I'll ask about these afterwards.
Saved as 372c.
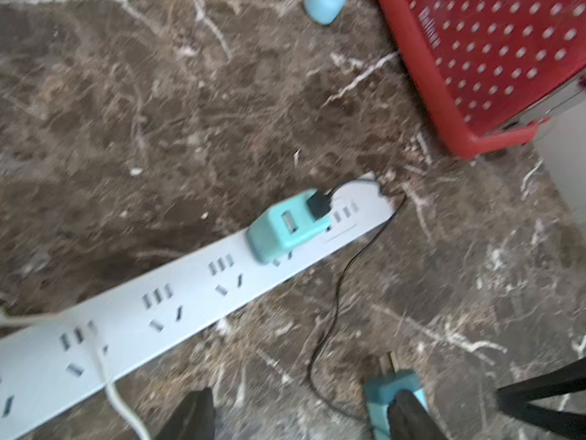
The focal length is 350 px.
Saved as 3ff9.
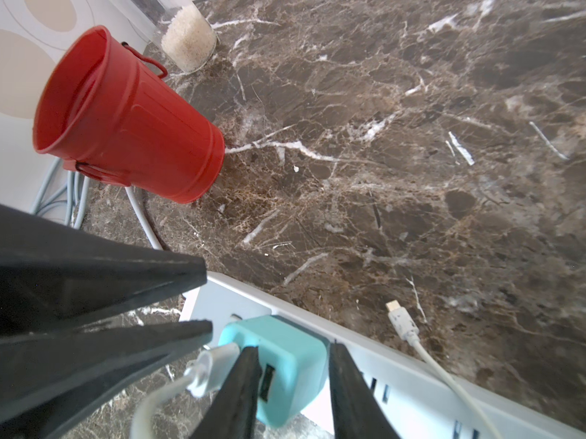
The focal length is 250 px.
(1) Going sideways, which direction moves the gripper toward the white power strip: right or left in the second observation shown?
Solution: right
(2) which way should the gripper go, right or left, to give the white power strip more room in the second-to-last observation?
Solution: right
